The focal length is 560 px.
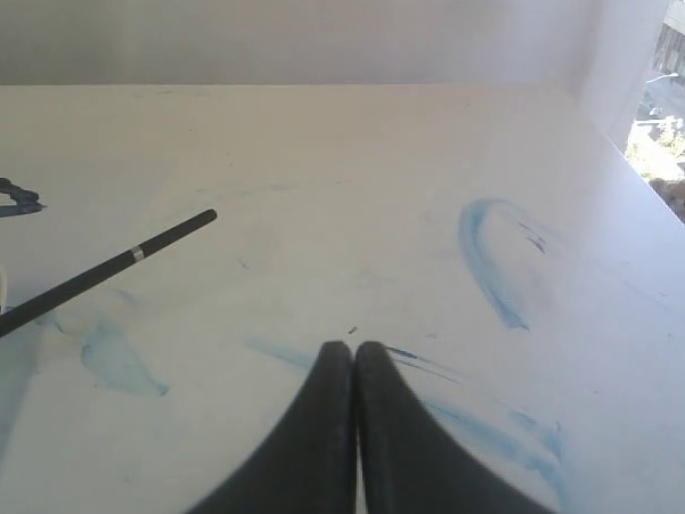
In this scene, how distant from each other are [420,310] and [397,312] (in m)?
0.016

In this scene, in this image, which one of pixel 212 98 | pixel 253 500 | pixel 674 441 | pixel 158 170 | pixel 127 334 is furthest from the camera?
pixel 212 98

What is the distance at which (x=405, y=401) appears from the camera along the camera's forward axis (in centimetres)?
9.2

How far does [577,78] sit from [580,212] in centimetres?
40.5

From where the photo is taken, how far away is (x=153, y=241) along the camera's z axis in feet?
1.235

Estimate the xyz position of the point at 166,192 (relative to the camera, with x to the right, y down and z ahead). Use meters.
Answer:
(-0.160, -0.059, 0.511)

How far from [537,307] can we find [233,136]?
0.380 metres

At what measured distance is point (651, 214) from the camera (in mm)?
479

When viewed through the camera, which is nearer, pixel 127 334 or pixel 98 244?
pixel 127 334

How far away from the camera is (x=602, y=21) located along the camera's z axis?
0.751m

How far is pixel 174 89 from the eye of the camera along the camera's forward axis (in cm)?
73.0

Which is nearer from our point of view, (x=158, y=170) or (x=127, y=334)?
(x=127, y=334)

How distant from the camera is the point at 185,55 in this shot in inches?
30.12

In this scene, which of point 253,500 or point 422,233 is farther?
point 422,233

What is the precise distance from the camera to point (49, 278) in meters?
0.407

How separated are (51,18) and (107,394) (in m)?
0.615

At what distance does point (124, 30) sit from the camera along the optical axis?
73.9 centimetres

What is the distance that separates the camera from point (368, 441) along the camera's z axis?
85 millimetres

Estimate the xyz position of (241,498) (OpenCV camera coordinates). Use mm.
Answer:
(-12, 29, 68)

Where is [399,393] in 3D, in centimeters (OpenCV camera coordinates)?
(1.0, 2.3, 9.5)

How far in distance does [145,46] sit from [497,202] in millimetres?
534

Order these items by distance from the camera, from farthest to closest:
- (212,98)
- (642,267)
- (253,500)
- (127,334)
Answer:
(212,98) > (642,267) > (127,334) > (253,500)

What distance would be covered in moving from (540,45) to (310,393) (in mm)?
797
